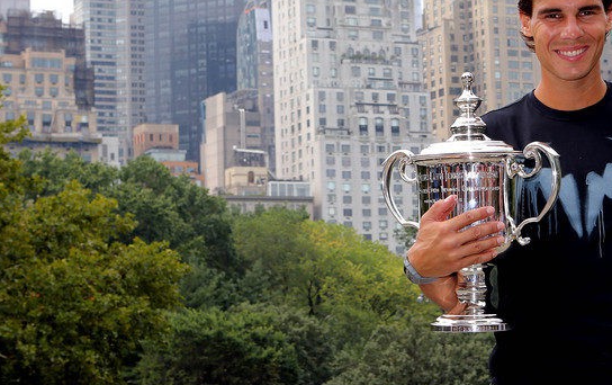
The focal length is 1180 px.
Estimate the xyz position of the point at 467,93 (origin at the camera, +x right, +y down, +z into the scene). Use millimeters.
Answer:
(578, -353, 4187)

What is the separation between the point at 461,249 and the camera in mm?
3706

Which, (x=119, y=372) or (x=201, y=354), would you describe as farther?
(x=201, y=354)

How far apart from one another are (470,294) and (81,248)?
19239 mm

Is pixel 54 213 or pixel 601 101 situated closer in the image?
pixel 601 101

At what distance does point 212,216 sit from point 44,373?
37.9 m

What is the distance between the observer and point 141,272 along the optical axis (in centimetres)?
2307

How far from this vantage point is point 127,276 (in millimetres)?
22572

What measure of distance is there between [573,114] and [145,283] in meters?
19.6

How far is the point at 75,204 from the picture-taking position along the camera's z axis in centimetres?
2268

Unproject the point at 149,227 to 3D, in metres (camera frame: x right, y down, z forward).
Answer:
(-6.69, 1.51, 51.16)

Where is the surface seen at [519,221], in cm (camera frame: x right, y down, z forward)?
(71, 10, 388)

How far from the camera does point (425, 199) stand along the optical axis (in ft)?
13.6

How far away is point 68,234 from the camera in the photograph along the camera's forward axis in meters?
22.5

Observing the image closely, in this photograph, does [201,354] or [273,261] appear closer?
[201,354]

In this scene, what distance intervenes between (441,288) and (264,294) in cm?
4831

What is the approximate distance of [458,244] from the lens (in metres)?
3.70

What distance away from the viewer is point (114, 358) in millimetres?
22167

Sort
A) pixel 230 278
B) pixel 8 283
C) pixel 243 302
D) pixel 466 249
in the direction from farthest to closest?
pixel 230 278 > pixel 243 302 > pixel 8 283 > pixel 466 249

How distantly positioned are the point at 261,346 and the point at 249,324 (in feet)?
3.59

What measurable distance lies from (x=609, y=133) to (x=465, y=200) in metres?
0.53

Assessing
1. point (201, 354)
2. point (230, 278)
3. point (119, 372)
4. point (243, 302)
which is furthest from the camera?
point (230, 278)

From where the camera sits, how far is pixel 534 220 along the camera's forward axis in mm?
3757
